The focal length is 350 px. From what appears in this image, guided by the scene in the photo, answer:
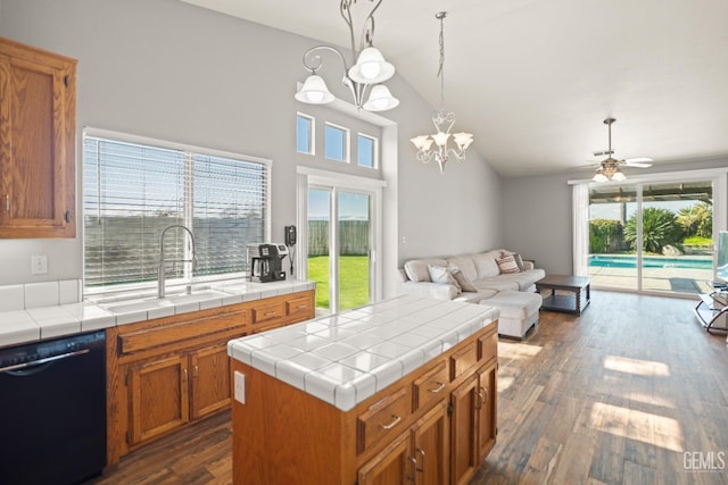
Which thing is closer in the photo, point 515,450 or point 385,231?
point 515,450

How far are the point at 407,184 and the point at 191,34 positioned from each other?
3203 millimetres

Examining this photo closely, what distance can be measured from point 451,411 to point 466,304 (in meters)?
0.67

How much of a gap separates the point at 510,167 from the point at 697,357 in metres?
5.06

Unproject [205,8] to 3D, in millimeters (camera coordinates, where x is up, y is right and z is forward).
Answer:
(1897, -1284, 2855)

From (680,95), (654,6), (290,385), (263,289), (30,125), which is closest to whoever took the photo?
(290,385)

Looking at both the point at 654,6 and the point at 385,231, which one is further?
the point at 385,231

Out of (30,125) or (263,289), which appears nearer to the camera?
(30,125)

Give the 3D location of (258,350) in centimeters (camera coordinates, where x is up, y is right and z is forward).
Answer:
(-39, -38, 128)

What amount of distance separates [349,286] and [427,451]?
3.31 m

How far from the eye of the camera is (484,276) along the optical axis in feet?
20.8

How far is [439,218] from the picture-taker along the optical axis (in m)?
5.95

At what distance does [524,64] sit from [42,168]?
15.6 ft

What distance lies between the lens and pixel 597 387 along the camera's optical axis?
2.98 meters

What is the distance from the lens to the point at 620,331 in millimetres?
4570

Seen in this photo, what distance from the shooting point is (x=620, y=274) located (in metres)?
7.28

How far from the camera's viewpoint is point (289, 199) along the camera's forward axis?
357 centimetres

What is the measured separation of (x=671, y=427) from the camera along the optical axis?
2369 mm

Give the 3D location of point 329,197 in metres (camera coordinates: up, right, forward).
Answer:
(0.55, -0.42, 4.27)

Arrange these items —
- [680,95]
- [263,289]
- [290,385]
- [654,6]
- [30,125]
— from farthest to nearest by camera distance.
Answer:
[680,95], [654,6], [263,289], [30,125], [290,385]

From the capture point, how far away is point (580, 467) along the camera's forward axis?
2.00 metres

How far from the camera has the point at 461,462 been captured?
5.47 feet

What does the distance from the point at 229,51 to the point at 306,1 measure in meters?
0.78
